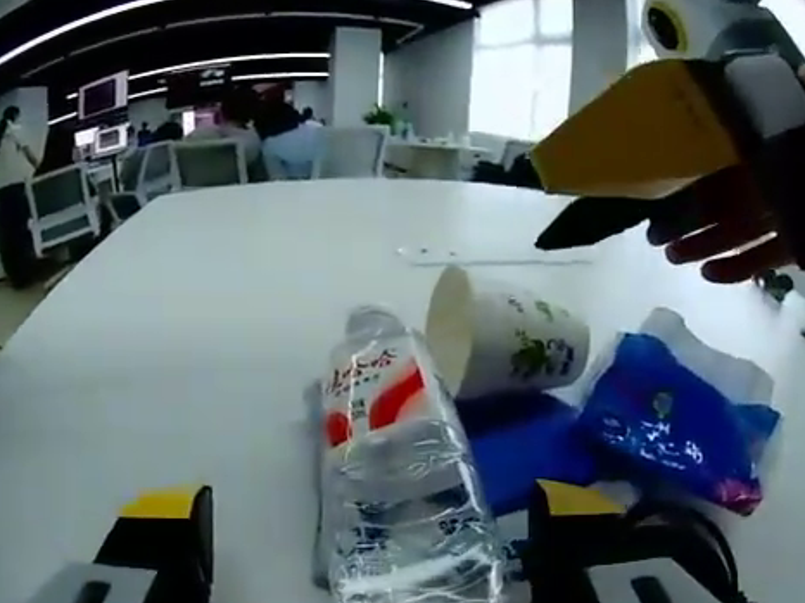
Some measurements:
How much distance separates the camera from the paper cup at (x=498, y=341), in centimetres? 16.2 centimetres
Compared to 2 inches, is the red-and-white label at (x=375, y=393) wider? no
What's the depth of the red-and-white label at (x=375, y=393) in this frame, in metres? 0.133 metres
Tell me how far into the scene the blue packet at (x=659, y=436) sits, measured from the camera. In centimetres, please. 14.1 centimetres
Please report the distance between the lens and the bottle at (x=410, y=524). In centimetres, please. 10.3 centimetres
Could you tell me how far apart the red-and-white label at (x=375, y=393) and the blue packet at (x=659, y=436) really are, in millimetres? 158 millimetres
